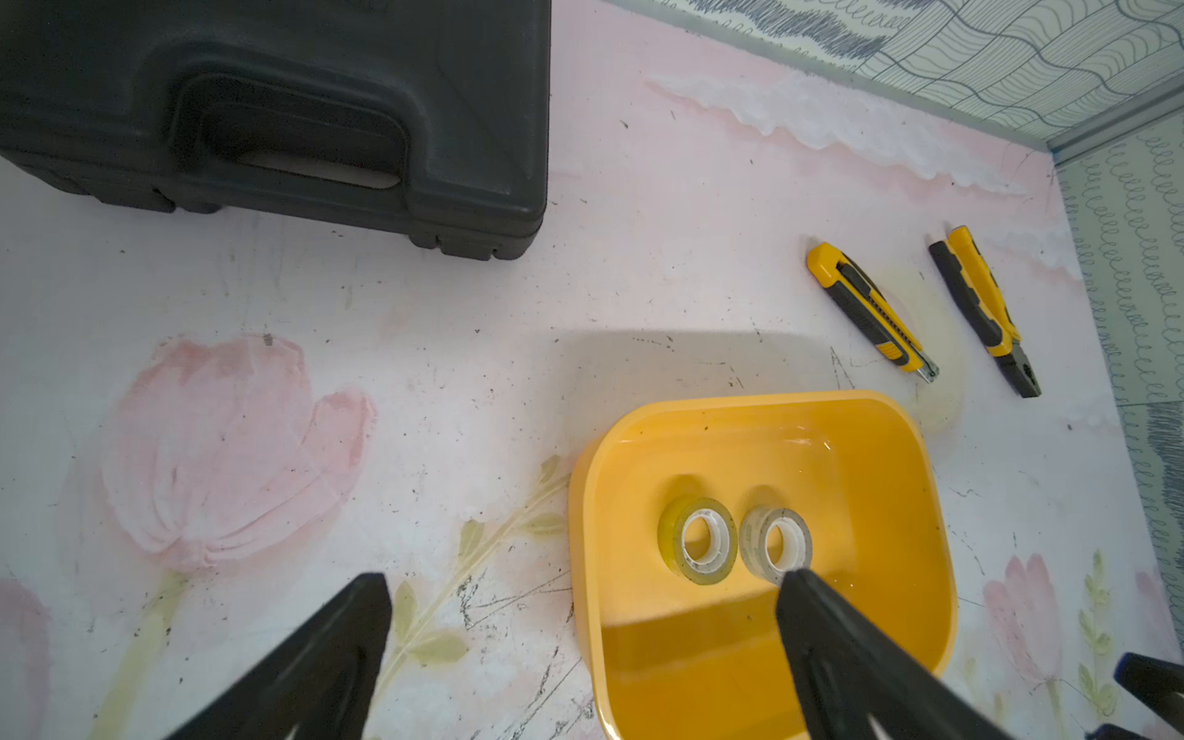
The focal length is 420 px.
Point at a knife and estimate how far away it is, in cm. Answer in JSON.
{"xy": [870, 312], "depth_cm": 34.9}
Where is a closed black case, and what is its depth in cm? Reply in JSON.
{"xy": [319, 127], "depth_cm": 20.8}
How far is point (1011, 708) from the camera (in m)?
0.343
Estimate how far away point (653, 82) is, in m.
0.343
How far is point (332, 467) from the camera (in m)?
0.218
